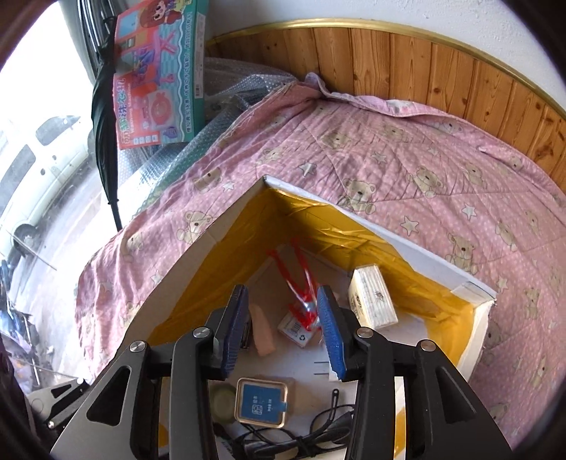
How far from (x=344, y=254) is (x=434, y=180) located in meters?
0.233

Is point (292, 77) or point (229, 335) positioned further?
point (292, 77)

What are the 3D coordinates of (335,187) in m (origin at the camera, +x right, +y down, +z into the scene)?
(0.082, -0.071, 0.312)

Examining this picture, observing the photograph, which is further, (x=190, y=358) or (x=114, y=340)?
(x=114, y=340)

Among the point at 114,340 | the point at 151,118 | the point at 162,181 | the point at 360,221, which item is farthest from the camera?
the point at 151,118

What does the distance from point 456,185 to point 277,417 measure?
15.89 inches

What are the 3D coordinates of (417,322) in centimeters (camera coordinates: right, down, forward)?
(15.5, 9.9, 19.5)

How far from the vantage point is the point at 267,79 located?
0.384 m

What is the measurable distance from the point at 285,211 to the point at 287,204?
0.048ft

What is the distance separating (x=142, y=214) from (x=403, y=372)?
17.60 inches

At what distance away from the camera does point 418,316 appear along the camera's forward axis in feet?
0.636

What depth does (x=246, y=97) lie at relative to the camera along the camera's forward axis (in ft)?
1.450

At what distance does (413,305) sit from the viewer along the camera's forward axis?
186 millimetres

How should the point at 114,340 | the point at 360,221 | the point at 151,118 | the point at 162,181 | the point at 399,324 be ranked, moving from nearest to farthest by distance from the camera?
the point at 360,221, the point at 399,324, the point at 114,340, the point at 162,181, the point at 151,118

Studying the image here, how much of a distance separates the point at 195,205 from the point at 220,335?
294mm

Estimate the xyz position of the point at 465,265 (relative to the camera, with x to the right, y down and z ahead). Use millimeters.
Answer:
(248, 42, 212)

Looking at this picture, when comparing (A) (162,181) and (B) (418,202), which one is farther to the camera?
(A) (162,181)

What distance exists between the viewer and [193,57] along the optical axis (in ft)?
1.162

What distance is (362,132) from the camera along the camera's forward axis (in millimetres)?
366

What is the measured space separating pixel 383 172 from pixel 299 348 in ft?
0.916

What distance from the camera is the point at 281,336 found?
0.734ft

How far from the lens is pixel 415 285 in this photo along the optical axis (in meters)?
0.158

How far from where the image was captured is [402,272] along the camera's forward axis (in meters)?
0.158
